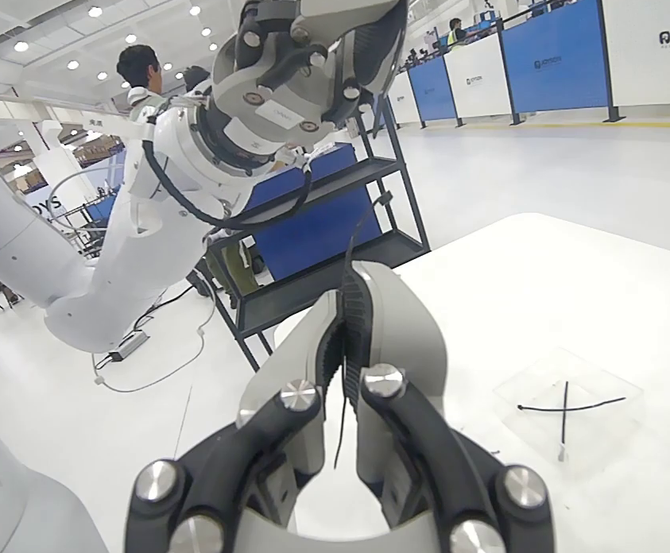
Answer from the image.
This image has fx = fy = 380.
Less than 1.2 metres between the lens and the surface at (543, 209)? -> no
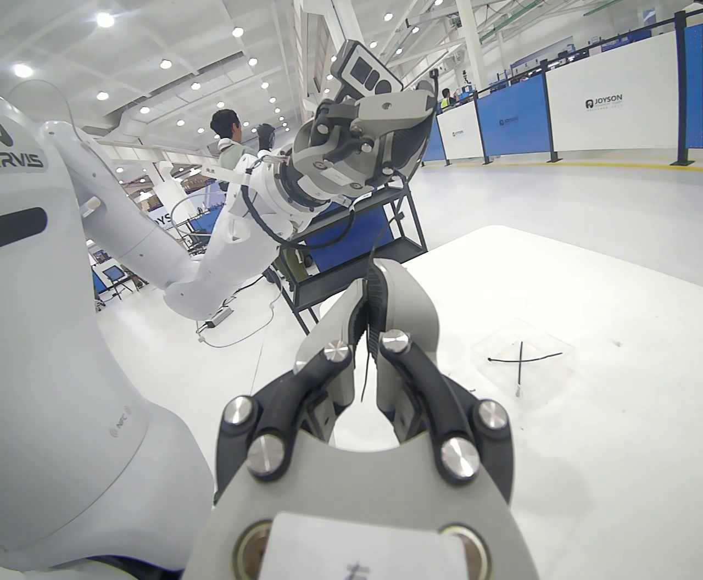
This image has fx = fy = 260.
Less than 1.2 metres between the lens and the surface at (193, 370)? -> no
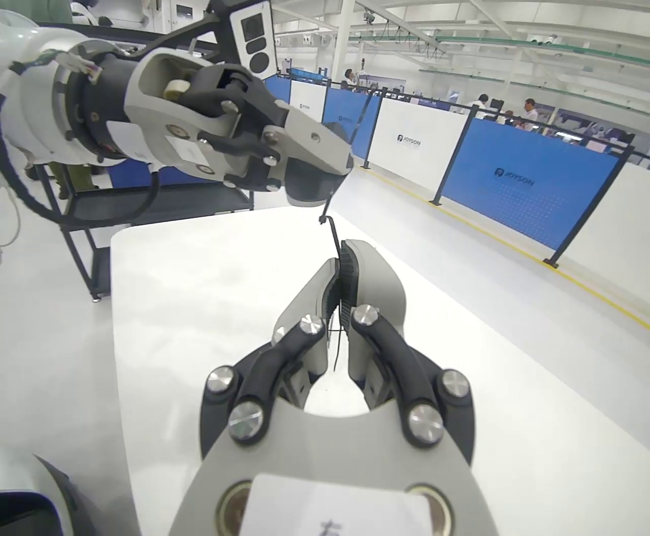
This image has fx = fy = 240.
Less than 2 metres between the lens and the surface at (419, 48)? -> no
